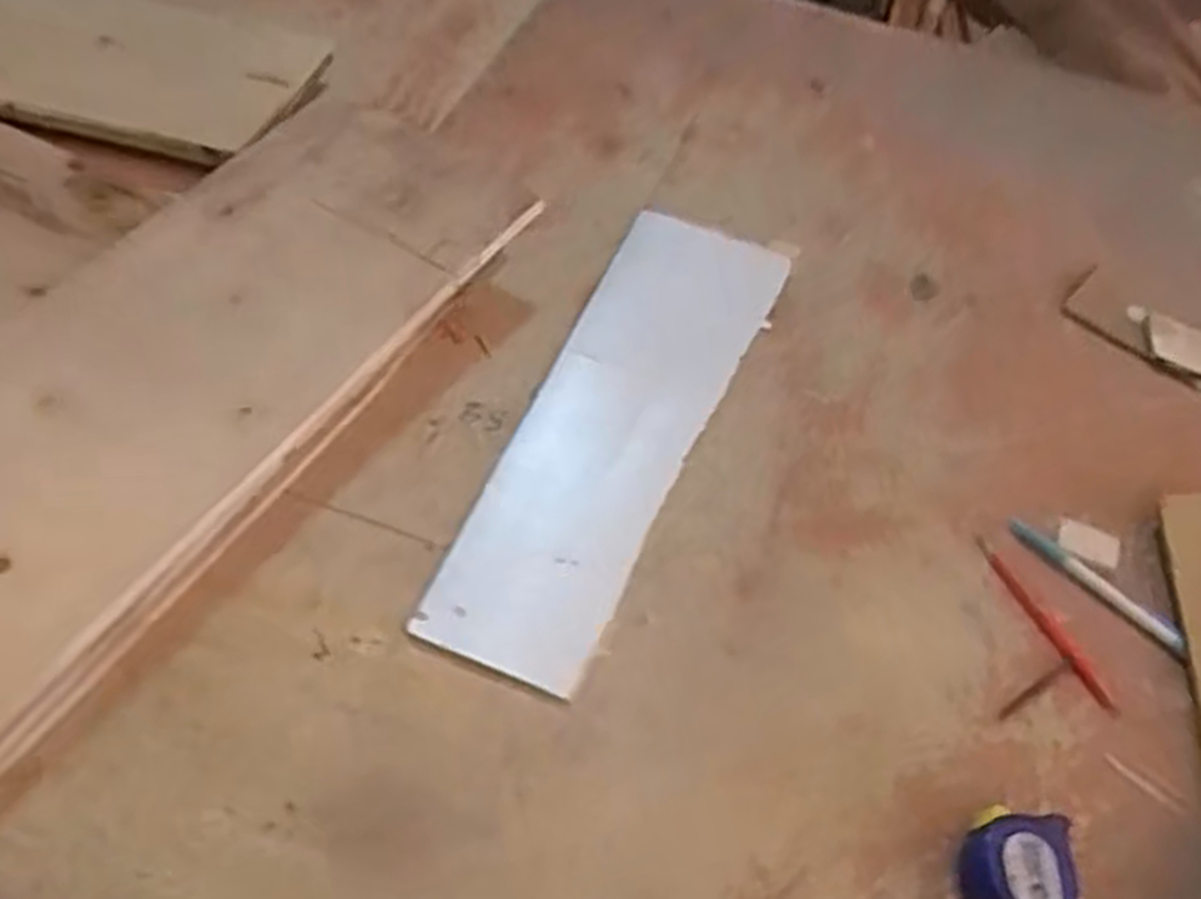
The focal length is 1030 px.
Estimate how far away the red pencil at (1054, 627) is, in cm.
65.4
